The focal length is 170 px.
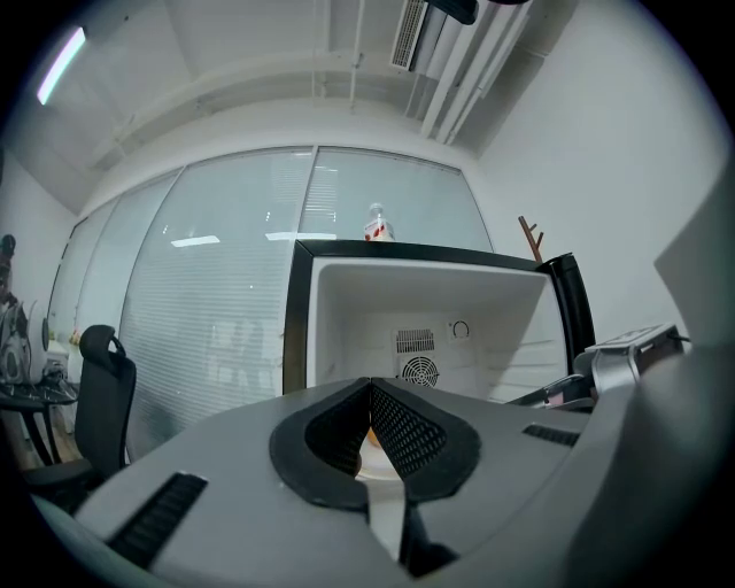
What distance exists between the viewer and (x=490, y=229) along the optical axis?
0.92 m

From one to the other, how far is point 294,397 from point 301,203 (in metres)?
0.89

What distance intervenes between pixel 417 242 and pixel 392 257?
68.8 centimetres

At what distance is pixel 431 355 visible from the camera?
352mm

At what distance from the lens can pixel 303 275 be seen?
15.9 centimetres

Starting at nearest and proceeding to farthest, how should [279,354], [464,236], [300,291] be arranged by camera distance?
[300,291] → [279,354] → [464,236]

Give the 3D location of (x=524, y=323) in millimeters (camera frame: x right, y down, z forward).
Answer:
(290, 57, 260)

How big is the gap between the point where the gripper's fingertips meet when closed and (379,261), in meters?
0.11

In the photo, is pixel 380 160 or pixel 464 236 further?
pixel 380 160

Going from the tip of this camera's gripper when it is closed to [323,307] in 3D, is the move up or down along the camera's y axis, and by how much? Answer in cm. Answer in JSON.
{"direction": "up", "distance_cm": 3.9}

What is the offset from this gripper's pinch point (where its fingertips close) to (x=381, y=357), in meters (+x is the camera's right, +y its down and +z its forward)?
(0.016, 0.078, 0.229)

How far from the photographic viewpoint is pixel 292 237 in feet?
2.30

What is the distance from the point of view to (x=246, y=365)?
0.53m

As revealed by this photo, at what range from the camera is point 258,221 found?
27.69 inches

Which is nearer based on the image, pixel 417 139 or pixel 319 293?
pixel 319 293

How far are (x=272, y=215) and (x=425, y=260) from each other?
0.82 m

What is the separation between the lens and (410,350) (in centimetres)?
35.2

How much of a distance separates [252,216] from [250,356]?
0.64 m

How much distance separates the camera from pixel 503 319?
1.017 feet

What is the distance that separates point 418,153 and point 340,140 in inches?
22.17

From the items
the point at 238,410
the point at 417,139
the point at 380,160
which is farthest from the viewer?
the point at 417,139

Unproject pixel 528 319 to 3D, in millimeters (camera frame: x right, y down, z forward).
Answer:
(291, 49, 250)

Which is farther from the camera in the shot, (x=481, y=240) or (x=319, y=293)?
(x=481, y=240)

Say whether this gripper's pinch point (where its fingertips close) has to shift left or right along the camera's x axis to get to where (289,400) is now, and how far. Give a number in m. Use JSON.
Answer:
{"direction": "left", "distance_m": 0.049}

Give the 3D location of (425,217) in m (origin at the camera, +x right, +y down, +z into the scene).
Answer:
(0.297, -0.405, 0.859)

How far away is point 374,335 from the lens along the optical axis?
351 mm

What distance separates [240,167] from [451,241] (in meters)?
1.35
